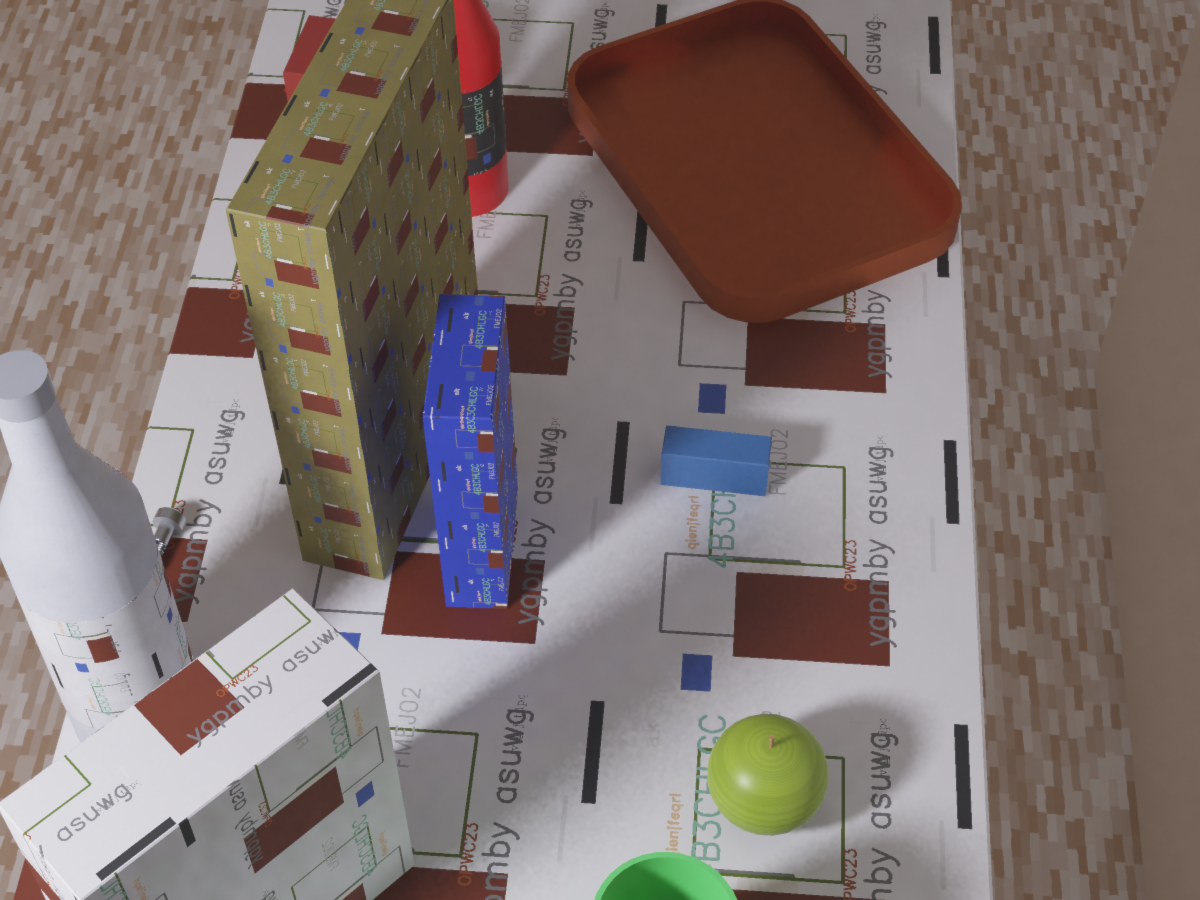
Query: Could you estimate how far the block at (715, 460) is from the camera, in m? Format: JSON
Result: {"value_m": 1.22}
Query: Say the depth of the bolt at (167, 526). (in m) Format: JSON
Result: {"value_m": 1.21}
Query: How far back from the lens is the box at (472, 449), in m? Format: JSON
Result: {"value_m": 1.07}
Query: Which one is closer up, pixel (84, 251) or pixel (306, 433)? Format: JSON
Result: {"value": "pixel (306, 433)"}
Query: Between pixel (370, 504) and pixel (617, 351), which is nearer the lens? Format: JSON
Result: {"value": "pixel (370, 504)"}
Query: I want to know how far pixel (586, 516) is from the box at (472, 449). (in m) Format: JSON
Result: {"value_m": 0.18}
